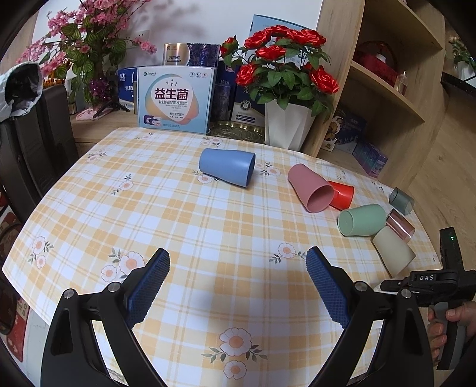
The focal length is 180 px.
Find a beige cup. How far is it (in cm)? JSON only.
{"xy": [382, 242], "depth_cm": 29.3}
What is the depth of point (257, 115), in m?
0.737
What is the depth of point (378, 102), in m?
0.639
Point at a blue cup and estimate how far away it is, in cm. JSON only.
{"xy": [233, 167], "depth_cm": 34.7}
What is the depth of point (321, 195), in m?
0.381
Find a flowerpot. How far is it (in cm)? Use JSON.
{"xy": [288, 126], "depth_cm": 50.0}
